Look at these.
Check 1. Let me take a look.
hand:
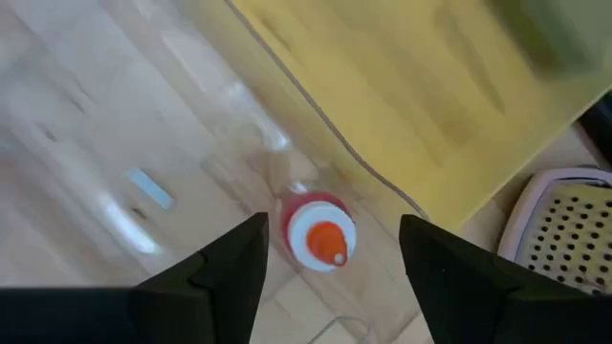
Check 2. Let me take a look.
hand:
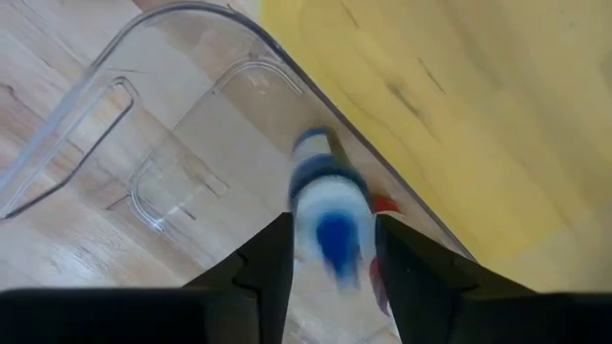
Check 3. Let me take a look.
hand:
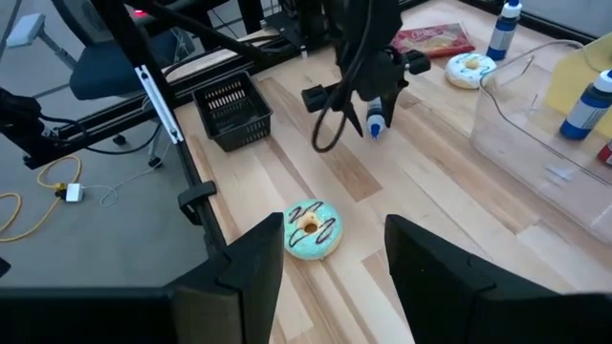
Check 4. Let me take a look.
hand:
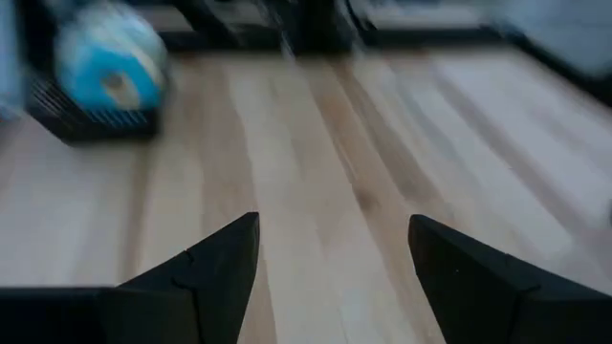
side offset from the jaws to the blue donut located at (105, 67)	Left 7.6 inches.
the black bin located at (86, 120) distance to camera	10.3 inches.
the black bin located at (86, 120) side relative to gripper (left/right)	Left.
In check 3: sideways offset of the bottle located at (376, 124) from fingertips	Right 3.9 inches.
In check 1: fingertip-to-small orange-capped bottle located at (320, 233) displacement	Left 0.2 inches, down 0.3 inches and forward 0.4 inches.
